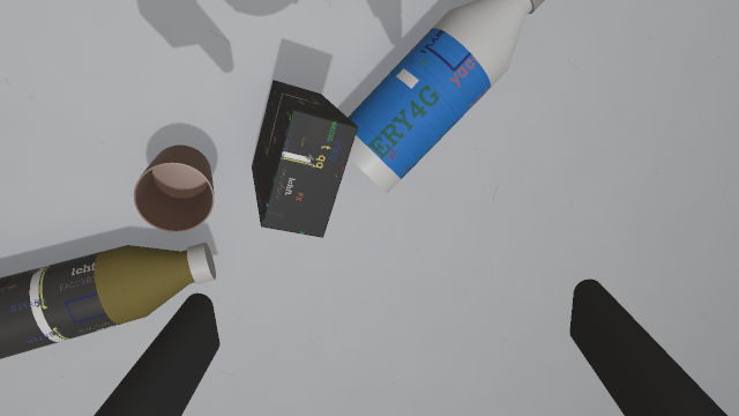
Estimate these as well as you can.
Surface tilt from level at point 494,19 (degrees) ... 38
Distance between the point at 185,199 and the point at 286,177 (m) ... 0.139
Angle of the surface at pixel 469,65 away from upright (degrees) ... 81
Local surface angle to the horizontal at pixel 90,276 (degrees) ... 51
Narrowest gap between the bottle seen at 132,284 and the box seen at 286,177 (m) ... 0.065
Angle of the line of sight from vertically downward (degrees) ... 28
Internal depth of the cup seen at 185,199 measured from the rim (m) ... 0.053
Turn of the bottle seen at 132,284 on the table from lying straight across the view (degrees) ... 9
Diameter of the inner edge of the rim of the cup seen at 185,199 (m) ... 0.047
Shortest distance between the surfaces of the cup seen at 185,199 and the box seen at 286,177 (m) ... 0.027
